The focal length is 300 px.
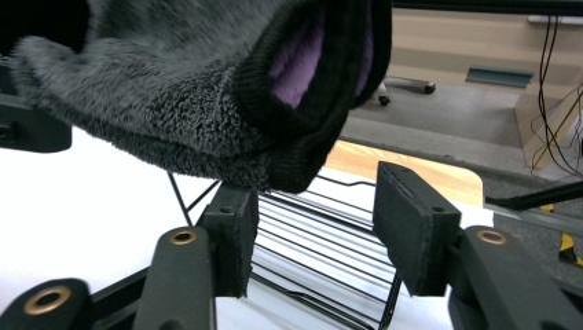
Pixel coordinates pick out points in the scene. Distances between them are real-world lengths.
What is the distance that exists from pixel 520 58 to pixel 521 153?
50.5 cm

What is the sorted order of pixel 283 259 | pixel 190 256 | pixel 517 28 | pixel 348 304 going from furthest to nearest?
pixel 517 28
pixel 283 259
pixel 348 304
pixel 190 256

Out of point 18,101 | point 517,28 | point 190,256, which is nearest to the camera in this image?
point 190,256

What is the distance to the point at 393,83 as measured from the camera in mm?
2019

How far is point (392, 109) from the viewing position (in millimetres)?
1759

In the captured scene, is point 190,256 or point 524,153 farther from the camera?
point 524,153

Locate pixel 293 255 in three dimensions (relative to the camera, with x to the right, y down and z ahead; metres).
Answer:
(0.003, 0.097, 0.320)

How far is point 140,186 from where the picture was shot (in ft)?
1.355

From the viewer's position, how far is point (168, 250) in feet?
0.212

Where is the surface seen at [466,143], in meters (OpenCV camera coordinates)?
(0.871, -0.104, 1.473)

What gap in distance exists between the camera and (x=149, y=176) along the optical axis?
0.428m

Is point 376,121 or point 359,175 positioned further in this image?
point 376,121

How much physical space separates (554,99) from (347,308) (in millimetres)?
1334

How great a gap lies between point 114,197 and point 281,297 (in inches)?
10.49

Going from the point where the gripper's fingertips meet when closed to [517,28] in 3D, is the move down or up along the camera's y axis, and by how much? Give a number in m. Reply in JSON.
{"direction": "up", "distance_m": 0.494}

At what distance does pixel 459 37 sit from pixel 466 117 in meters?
0.633

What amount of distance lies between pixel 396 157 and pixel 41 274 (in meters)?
0.469

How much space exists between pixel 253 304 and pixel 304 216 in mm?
118

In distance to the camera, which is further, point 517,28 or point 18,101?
point 517,28

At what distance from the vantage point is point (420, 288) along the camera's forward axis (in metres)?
0.075

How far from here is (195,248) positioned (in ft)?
0.214

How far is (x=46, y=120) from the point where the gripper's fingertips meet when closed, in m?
0.124

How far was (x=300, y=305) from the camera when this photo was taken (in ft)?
0.909

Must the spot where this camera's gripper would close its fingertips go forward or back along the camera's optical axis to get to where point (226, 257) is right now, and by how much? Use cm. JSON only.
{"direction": "back", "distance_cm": 3.7}

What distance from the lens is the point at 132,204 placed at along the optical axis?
387 mm

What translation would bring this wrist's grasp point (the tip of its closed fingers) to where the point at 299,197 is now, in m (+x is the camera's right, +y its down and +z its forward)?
(0.002, 0.035, 0.271)

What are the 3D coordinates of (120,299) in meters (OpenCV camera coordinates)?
(-0.036, 0.029, 0.063)
